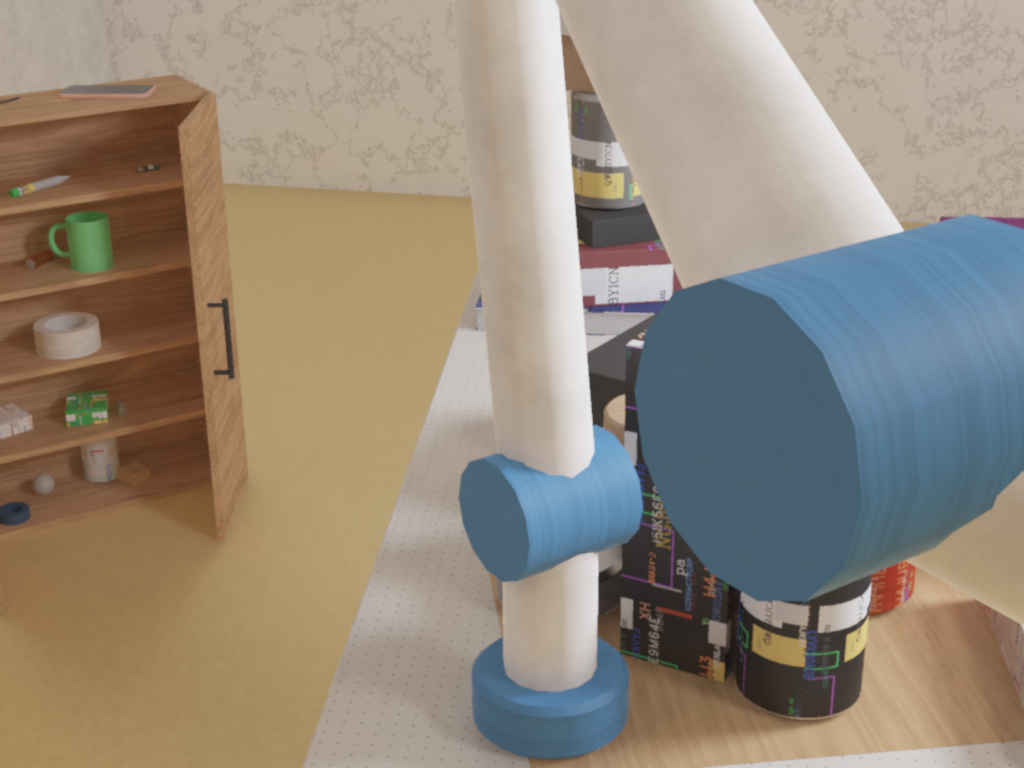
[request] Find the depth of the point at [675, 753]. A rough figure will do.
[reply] 0.9 metres
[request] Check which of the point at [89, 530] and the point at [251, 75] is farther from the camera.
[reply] the point at [251, 75]
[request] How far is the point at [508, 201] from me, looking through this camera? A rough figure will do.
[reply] 0.8 metres
